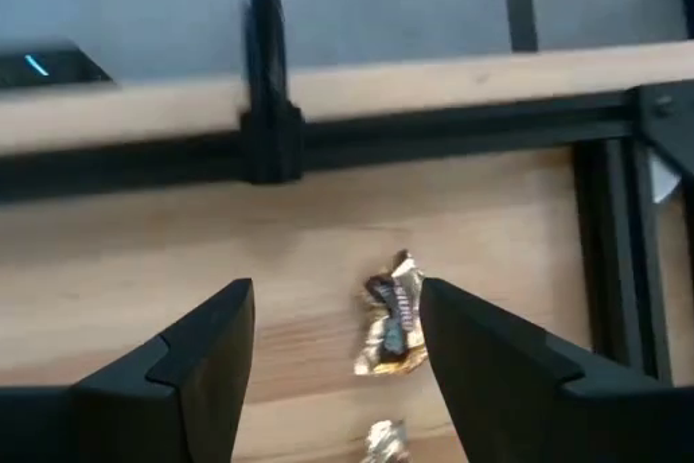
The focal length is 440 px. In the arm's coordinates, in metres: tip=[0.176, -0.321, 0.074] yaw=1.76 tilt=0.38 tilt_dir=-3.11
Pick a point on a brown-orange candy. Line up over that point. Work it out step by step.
Brown-orange candy: at (393, 331)
Where the gripper would land: (315, 266)
Offset right in the image ≈ 0.034 m
Offset up in the image ≈ -0.029 m
Image right, in the arm's axes = (cos(yaw), sin(yaw)) = (cos(1.76), sin(1.76)) = (-0.188, 0.982)
Image up, in the arm's axes = (-sin(yaw), cos(yaw)) = (-0.982, -0.188)
Move = offset right · image right + offset up · image up = 0.034 · (-0.188, 0.982) + (-0.029) · (-0.982, -0.188) = (0.022, 0.039) m
Goal = tip + move = (0.176, -0.321) + (0.022, 0.039) = (0.198, -0.282) m
Length of the move = √(0.022² + 0.039²) = 0.045 m
Already lined up (within 0.02 m)? 0.045 ≥ 0.02, so no
